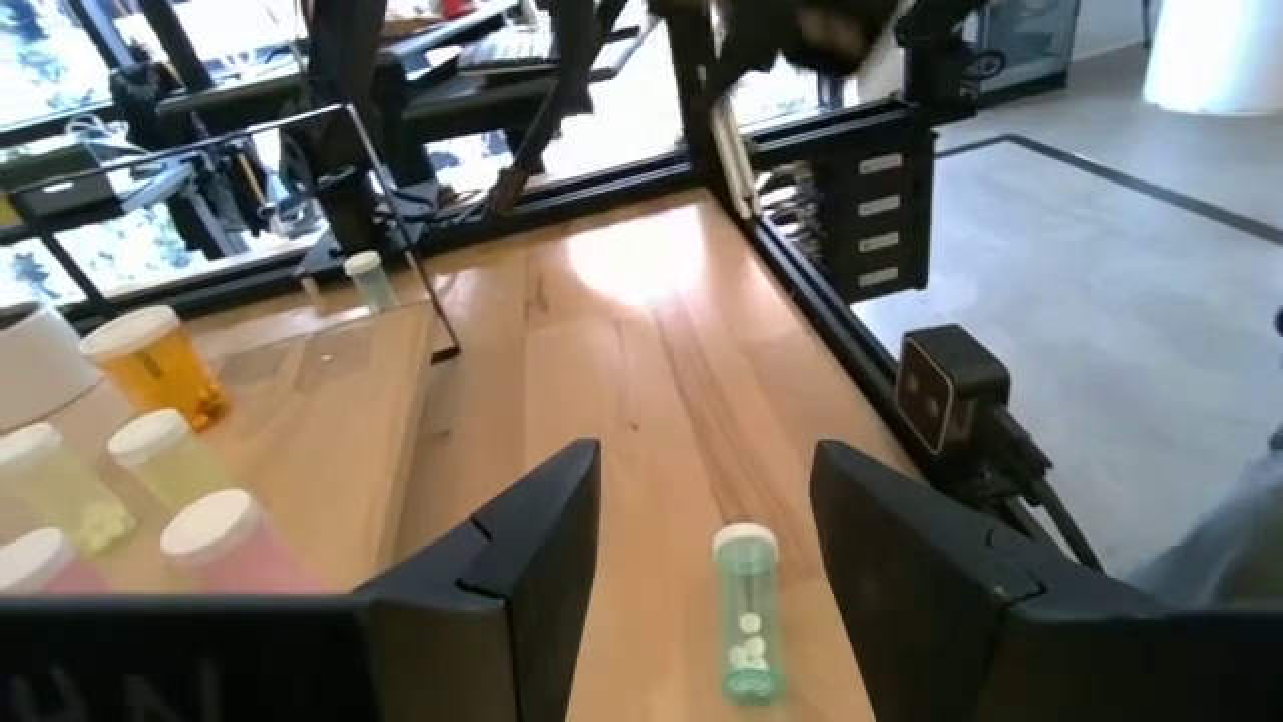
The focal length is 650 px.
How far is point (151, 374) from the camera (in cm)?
35.8
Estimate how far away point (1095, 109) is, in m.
2.93
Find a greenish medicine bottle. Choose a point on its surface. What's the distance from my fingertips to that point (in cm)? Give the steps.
Where the fingertips would meet: at (707, 480), depth ≈ 11.0 cm
Greenish medicine bottle: at (746, 548), depth ≈ 26.1 cm
Ahead = object depth - fingertip depth = 26.1 - 11.0 = 15.1 cm
Right of the fingertips ≈ 3.0 cm
Down from the fingertips ≈ 5.4 cm
Straight-line distance = √(ahead² + right² + down²) = √(15.1² + 3.0² + 5.4²) = 16.3 cm
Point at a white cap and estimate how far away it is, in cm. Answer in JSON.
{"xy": [145, 323], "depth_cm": 35.7}
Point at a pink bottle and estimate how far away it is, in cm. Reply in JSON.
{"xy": [221, 540], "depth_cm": 20.6}
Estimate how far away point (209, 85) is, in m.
1.10
